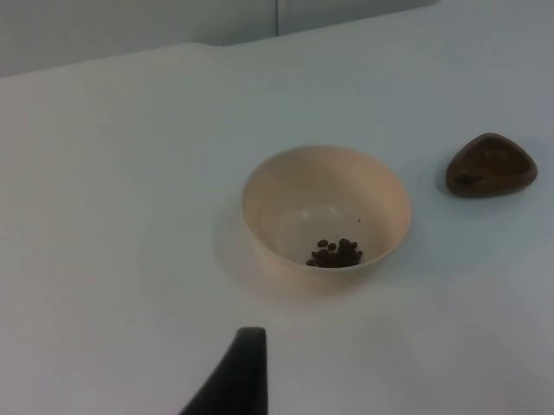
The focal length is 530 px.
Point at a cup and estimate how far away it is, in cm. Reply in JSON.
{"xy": [491, 165], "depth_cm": 56.2}
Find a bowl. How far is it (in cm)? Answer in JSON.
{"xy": [286, 199], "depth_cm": 50.7}
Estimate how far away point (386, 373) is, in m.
0.417
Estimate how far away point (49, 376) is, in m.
0.412
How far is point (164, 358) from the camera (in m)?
0.423
